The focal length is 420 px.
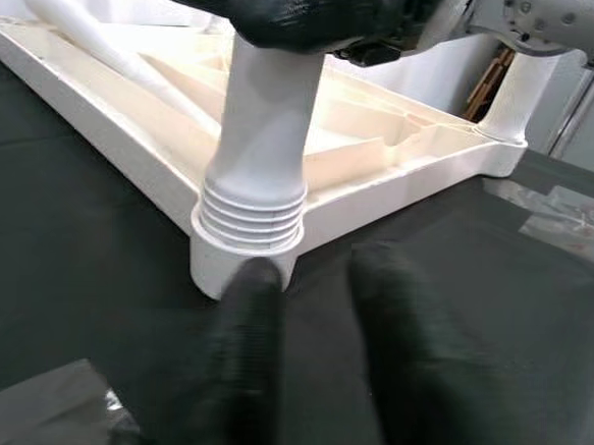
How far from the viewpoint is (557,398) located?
0.210 metres

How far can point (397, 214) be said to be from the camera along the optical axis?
13.37 inches

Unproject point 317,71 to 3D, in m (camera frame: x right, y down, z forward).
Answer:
(0.008, -0.056, 0.158)

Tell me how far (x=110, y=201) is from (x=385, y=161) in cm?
23.2

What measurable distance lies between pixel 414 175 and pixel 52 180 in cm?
25.9

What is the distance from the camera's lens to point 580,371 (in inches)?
9.03

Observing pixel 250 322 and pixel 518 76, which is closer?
pixel 250 322

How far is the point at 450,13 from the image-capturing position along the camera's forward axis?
211mm

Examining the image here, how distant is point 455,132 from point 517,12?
0.725 ft

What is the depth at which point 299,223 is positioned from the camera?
0.650 feet

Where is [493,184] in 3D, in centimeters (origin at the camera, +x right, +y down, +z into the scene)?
(20.8, -4.0, 44.7)

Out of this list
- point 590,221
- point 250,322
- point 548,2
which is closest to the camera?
point 250,322

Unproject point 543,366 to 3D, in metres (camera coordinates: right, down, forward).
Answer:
(0.134, 0.078, 0.228)

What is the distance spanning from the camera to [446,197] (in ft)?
1.294

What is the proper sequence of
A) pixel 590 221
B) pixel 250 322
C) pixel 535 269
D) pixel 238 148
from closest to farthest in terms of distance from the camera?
pixel 250 322 < pixel 238 148 < pixel 535 269 < pixel 590 221

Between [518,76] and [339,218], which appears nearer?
[339,218]

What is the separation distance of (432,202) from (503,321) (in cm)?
14.5

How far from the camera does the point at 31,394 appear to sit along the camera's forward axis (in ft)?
0.498

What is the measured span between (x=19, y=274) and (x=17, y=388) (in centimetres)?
7.2

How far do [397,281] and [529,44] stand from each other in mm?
236

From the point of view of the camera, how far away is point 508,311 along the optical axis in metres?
0.264

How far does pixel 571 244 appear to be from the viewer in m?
0.367

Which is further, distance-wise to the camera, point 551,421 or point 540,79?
point 540,79
